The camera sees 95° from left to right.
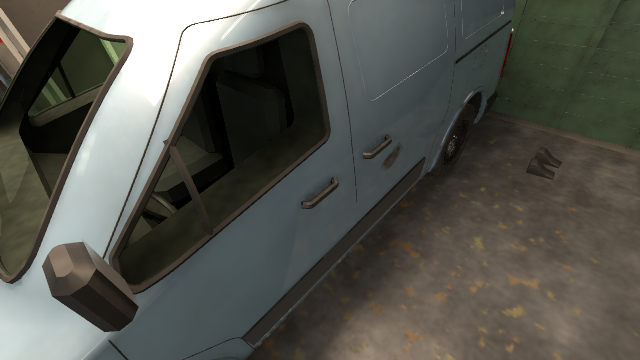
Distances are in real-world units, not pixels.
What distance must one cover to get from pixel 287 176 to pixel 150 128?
0.453m

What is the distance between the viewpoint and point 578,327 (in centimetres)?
165.0

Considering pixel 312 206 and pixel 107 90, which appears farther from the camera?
pixel 312 206

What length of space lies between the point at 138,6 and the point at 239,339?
1277 mm

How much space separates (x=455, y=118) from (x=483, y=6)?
68.9 cm

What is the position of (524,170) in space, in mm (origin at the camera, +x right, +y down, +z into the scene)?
(1814, -84, 2612)

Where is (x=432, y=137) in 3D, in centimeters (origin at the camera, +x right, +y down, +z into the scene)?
(73.2, -27.6, 191.5)

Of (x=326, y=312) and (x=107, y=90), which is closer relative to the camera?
(x=107, y=90)

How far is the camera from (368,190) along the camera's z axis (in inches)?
60.78

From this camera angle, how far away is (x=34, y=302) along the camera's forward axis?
0.802 meters

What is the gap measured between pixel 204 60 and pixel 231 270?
682mm

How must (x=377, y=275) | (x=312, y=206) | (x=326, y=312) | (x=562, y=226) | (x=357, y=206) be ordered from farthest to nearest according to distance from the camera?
(x=562, y=226)
(x=377, y=275)
(x=326, y=312)
(x=357, y=206)
(x=312, y=206)

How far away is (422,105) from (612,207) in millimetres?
1857

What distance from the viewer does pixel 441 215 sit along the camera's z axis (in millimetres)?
2329

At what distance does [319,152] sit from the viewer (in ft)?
3.779

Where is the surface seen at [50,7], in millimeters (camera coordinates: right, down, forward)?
(-2944, -1885, 3218)

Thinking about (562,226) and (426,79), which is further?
(562,226)

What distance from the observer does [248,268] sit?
42.80 inches

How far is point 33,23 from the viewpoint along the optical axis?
317.5 centimetres

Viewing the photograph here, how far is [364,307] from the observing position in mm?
1849

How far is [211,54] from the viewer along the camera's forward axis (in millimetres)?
835

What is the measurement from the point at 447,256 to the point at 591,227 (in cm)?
108.1

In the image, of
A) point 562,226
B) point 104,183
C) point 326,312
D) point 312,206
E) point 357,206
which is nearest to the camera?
point 104,183
